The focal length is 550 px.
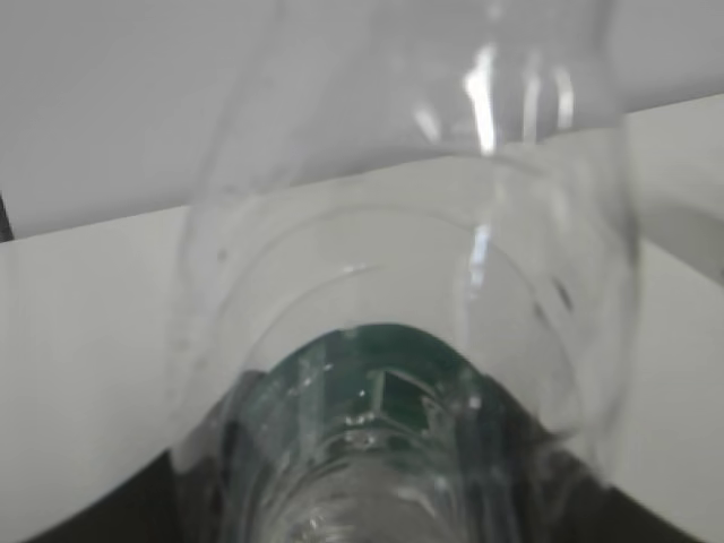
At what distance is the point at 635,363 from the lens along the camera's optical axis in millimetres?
221

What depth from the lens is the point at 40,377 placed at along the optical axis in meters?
0.186

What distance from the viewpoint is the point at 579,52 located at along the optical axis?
45.8 centimetres

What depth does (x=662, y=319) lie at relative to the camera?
0.809 feet

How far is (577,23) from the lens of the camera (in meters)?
0.441

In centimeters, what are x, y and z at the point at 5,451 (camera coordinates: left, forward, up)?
(10.4, 16.3, -5.8)

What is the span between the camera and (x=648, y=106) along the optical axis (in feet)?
1.784

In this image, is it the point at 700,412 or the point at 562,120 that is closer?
the point at 700,412

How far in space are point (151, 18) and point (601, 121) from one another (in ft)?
1.157

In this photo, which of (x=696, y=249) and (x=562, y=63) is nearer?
(x=696, y=249)

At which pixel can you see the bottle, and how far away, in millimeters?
(407, 260), 267 millimeters

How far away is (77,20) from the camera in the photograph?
0.222 metres

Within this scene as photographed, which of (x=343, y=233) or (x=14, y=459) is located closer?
(x=14, y=459)

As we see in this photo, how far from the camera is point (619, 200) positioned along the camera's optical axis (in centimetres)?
33.7

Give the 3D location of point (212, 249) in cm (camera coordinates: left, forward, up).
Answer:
(7.1, 26.3, 0.1)

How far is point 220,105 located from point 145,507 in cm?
23.9

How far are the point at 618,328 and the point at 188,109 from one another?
0.221 metres

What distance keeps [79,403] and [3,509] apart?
3.7 cm
